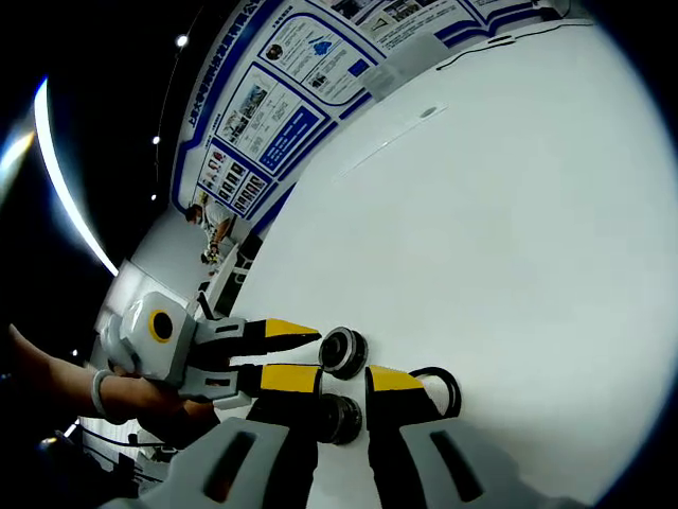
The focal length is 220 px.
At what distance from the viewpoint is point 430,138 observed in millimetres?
289

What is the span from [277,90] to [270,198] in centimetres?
159.7

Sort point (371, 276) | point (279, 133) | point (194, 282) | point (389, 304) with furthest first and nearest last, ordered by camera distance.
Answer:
point (194, 282), point (279, 133), point (371, 276), point (389, 304)

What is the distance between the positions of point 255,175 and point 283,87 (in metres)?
1.307

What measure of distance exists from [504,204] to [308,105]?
2.287 metres

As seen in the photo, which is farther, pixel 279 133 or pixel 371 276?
pixel 279 133

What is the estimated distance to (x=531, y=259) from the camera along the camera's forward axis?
0.347ft

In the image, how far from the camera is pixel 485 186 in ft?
0.540

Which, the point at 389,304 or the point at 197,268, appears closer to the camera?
the point at 389,304

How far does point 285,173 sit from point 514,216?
2819 millimetres

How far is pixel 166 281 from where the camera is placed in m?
3.254

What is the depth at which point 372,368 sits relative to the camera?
4.04 inches

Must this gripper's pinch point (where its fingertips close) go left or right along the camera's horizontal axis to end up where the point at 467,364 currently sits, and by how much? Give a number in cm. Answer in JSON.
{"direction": "right", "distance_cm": 6.9}

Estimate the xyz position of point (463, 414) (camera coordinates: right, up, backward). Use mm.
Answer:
(67, -84, -90)

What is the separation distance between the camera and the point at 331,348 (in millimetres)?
178

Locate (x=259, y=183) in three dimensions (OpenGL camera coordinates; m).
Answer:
(-1.153, 1.071, -2.792)

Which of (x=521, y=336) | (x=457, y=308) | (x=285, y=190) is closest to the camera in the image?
(x=521, y=336)

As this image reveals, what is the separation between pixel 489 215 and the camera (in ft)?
0.487

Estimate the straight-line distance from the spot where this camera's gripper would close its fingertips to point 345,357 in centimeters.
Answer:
3.9

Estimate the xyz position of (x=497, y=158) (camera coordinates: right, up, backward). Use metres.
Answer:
(0.153, 0.103, -0.167)

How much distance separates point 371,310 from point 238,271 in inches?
81.26

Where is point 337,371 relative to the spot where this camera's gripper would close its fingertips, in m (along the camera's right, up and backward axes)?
(-0.009, -0.025, -0.037)

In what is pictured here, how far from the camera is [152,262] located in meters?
3.154

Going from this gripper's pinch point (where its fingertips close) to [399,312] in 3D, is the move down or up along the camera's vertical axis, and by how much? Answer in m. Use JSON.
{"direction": "up", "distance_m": 0.022}

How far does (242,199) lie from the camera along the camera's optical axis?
10.184 ft

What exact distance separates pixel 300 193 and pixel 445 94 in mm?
586
